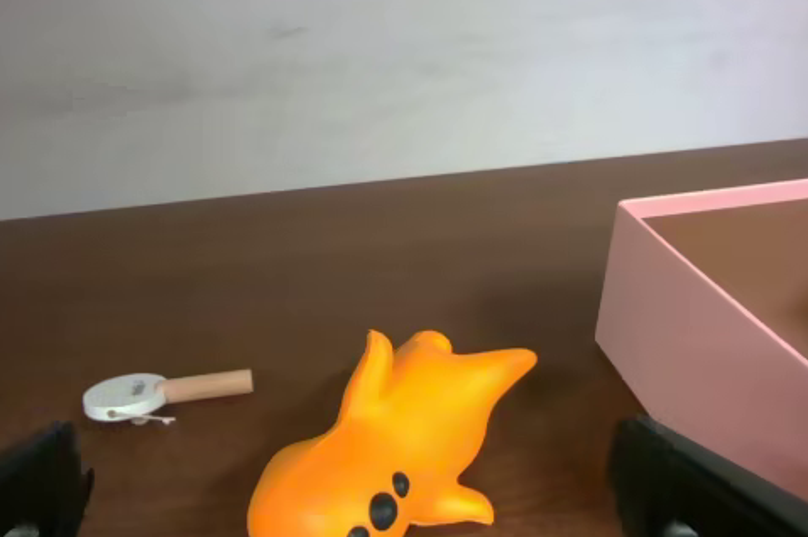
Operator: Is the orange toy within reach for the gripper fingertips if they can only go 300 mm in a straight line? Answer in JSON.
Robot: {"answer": true}
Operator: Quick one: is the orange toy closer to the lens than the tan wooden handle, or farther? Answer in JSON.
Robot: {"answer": "closer"}
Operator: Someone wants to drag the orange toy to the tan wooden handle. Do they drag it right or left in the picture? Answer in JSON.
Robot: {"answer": "left"}
